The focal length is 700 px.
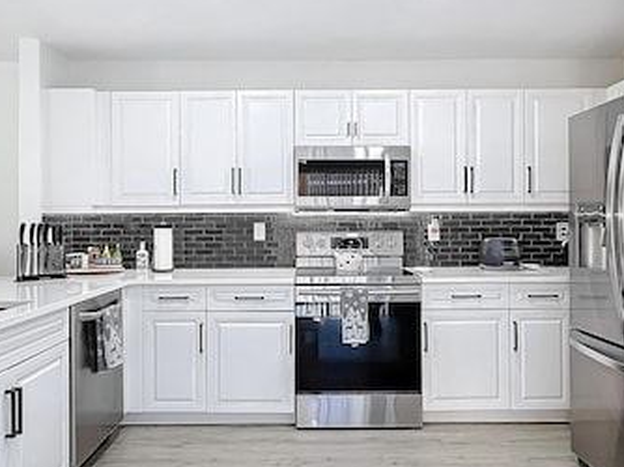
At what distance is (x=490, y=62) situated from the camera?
514 centimetres

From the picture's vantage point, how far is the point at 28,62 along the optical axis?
4632 millimetres

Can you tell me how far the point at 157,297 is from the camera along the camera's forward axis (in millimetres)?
4402

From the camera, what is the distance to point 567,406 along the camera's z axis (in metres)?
4.45

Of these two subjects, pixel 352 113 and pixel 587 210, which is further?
pixel 352 113

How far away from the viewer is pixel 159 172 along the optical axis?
4.78 m

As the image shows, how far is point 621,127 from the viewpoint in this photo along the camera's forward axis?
300cm

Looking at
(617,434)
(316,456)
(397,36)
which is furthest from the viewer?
(397,36)

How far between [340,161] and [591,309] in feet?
6.49

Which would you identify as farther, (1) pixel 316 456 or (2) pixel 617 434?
(1) pixel 316 456

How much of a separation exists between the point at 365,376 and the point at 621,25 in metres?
2.66

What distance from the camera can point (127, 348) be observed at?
14.2ft

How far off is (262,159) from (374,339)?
1.43 metres

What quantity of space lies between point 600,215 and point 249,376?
2278 millimetres

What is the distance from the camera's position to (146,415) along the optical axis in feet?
14.5

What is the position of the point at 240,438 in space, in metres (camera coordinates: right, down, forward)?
(-0.43, 1.21, 4.17)

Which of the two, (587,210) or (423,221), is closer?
(587,210)

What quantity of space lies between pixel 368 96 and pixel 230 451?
2444 millimetres

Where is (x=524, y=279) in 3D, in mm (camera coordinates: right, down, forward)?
(1332, 287, 4439)

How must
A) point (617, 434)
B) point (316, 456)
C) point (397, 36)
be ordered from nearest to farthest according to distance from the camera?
point (617, 434) < point (316, 456) < point (397, 36)

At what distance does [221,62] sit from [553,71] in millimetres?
2444

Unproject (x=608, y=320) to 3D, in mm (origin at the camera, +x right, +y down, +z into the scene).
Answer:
(1328, 389, 3172)

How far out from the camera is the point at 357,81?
16.9 ft
